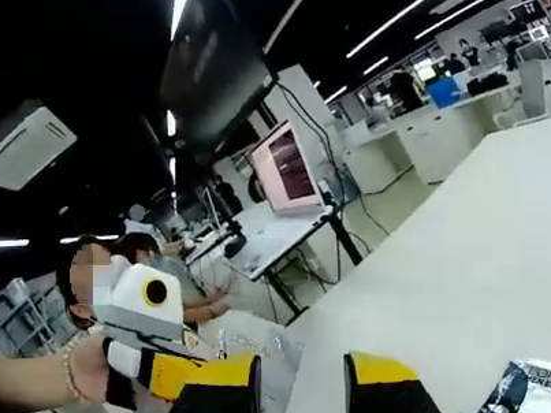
What is the depth value of the spot at pixel (264, 168)?
(A) 1.5 m (B) 0.9 m (C) 0.3 m (D) 0.6 m
Answer: (B) 0.9 m
Of the spot at pixel (317, 110) and the spot at pixel (517, 166), which is a longer way from the camera?
(A) the spot at pixel (317, 110) (B) the spot at pixel (517, 166)
Answer: (A) the spot at pixel (317, 110)
distance from camera to the spot at pixel (360, 201)?
(A) 2.0 m (B) 3.9 m
Answer: (B) 3.9 m
camera to the spot at pixel (268, 189) distance pls
(A) 1.9 m (B) 1.0 m (C) 0.5 m
Answer: (B) 1.0 m
What depth does the camera see the spot at pixel (390, 204) at?
(A) 1.9 m (B) 3.1 m
Answer: (B) 3.1 m
Estimate how far the spot at pixel (360, 201) lies from the spot at pixel (390, 204) in the physical scene.
(A) 1.3 m (B) 1.9 m (C) 0.5 m (D) 0.8 m
Answer: (D) 0.8 m
What distance separates the spot at pixel (363, 45) from the spot at pixel (264, 168)?
(A) 5.5 m (B) 11.9 m
Answer: (A) 5.5 m
